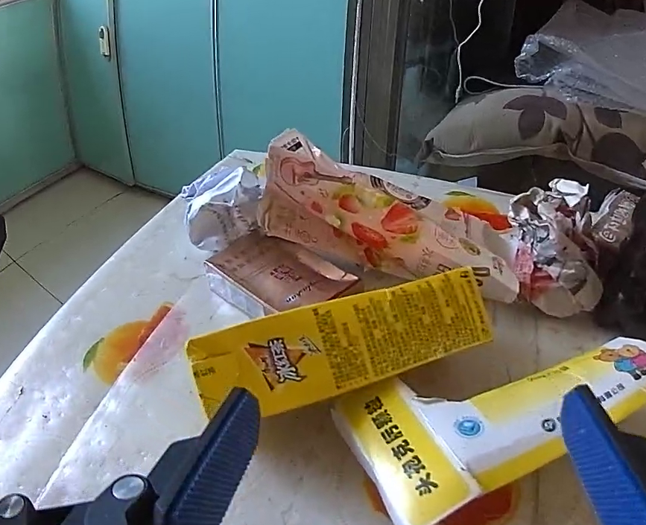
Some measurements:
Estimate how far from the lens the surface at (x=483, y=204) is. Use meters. 0.379 m.
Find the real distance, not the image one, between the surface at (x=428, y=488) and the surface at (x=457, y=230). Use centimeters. 17.6 cm.
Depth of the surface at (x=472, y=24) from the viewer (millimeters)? 692 mm.
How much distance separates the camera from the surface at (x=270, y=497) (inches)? 7.1 in.
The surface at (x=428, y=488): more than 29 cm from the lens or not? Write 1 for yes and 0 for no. 0
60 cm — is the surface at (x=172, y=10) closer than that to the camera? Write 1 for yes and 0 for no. 0
